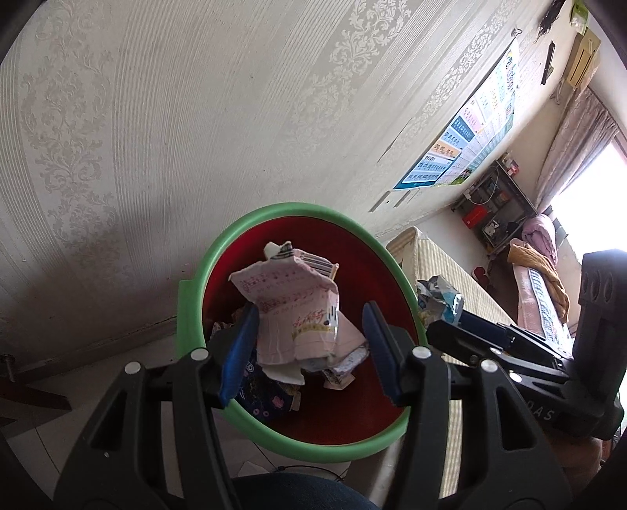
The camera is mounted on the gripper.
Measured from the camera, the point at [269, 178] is 30.7 centimeters away.
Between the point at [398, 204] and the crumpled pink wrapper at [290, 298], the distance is 77.4 centimeters.
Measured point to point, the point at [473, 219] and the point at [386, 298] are 243.6 centimeters apart.
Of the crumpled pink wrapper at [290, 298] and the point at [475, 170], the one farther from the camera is the point at [475, 170].
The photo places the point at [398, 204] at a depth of 80.0 centimeters.
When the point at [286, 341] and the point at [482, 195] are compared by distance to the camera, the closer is the point at [286, 341].
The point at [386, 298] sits 28.7 centimeters from the camera.
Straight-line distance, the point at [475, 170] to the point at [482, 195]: 87.1 centimeters.
